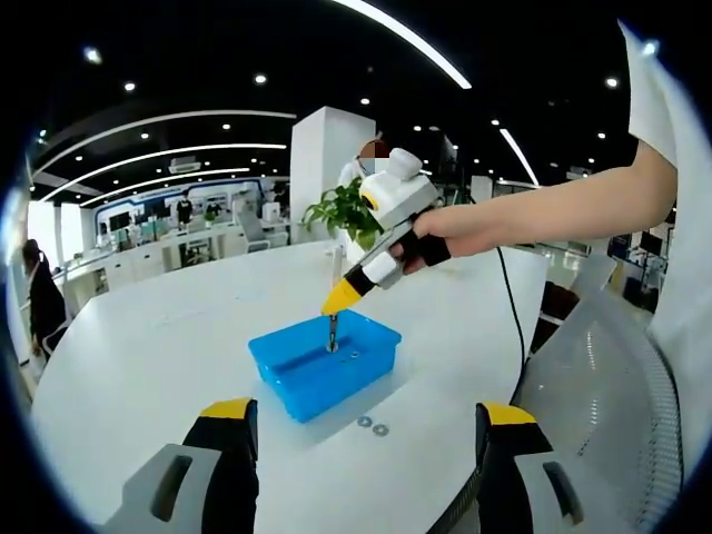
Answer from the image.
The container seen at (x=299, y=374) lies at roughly 28.9 cm from the camera.
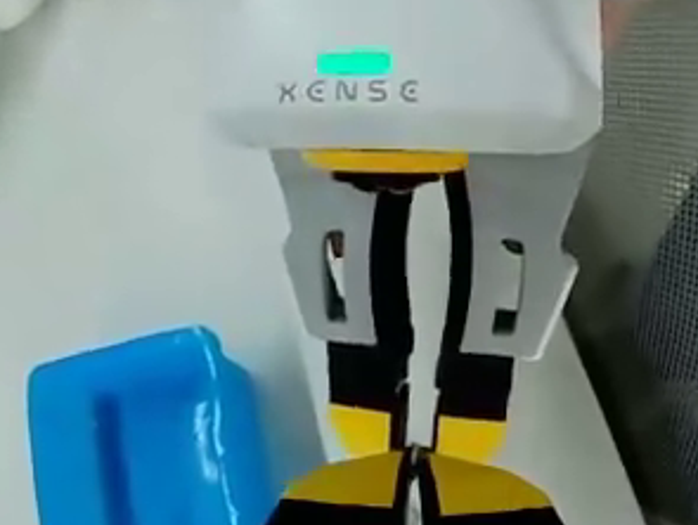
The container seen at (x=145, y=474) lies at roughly 24.6 cm from the camera.
